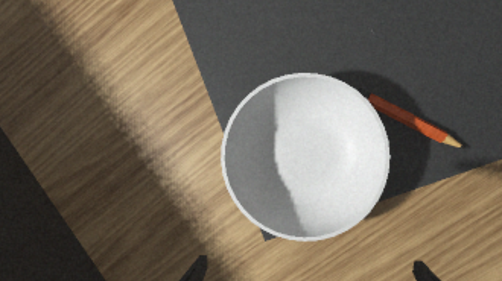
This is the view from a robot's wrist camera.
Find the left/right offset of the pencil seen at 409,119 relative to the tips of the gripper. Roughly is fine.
4 inches to the right to line up with the pencil seen at 409,119.
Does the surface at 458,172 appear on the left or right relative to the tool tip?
The answer is right.
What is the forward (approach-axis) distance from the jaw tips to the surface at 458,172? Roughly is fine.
About 5 inches along the axis.
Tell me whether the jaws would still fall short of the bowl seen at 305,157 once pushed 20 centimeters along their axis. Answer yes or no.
No
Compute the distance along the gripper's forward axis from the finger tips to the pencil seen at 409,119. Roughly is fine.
About 6 inches.
